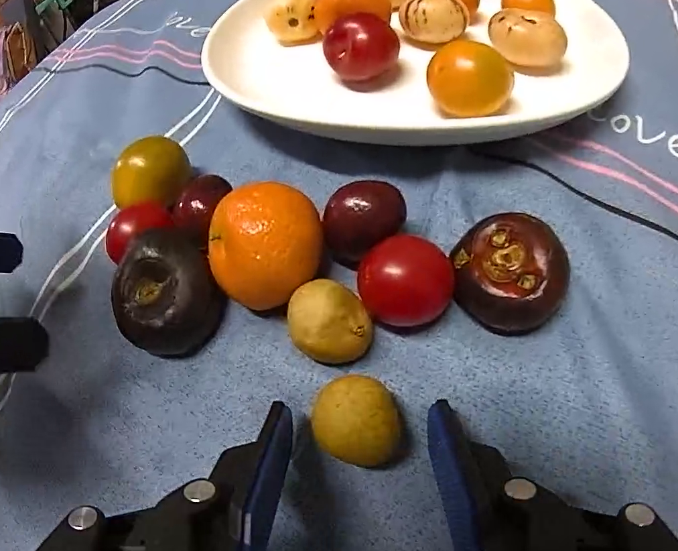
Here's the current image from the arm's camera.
Operator: Which is nearer to the camera, would you say: the surface at 212,277 or the surface at 559,82?
Robot: The surface at 212,277.
Operator: Which is nearer to the camera, would you say: the surface at 593,252 or the surface at 72,336?
Robot: The surface at 593,252.
Operator: Say the depth of the surface at 318,276. [metres]
Robot: About 0.154 m.
Operator: Length of the straight line joining the surface at 318,276 and the surface at 559,82 in metres?
Robot: About 0.173 m.
Operator: Tell me the distance between the camera and the surface at 207,393. [metres]
Robot: About 0.138 m.
Operator: Report the depth value at the surface at 59,507. [metres]
Robot: About 0.120 m.
